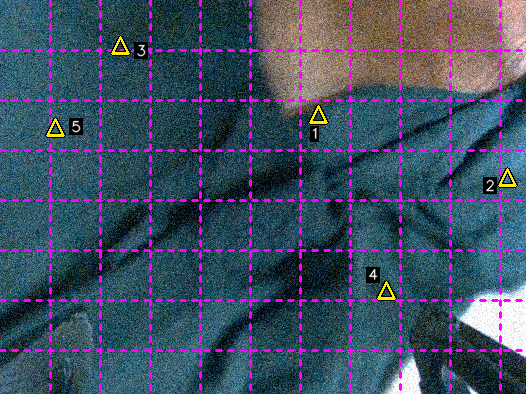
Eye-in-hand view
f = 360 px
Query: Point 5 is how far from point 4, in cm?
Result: 23.6 cm
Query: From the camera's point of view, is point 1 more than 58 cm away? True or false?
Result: False
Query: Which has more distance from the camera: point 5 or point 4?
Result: Point 4
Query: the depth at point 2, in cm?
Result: 28.9 cm
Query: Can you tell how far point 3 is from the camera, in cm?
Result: 20.8 cm
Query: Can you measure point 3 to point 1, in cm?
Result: 13.2 cm
